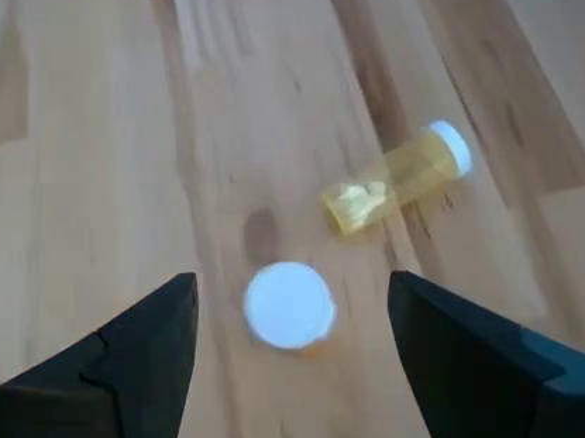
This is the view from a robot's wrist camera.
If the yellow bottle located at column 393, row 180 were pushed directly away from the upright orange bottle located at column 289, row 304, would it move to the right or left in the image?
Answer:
right
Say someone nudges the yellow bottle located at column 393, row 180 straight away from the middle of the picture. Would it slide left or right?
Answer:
right
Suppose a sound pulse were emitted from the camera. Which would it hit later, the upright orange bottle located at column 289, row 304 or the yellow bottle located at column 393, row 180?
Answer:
the yellow bottle
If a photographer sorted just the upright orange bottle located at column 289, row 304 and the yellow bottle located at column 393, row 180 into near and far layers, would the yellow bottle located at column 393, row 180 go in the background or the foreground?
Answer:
the background
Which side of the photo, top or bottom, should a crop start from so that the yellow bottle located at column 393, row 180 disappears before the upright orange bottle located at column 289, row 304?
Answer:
top
